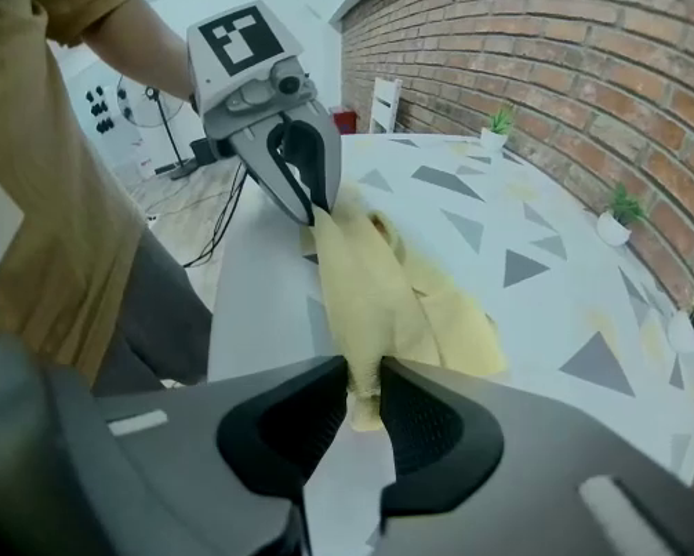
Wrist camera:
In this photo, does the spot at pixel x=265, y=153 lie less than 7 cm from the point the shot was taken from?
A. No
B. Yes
A.
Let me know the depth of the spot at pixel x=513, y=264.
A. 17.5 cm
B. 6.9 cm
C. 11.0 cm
A.
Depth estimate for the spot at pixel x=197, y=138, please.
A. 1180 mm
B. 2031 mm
B.
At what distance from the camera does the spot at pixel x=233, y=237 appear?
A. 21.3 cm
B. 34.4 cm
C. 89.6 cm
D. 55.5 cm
A.
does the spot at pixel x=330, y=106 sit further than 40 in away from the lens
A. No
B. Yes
B.
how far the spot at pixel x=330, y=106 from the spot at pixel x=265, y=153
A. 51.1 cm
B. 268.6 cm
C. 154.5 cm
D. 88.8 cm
B.
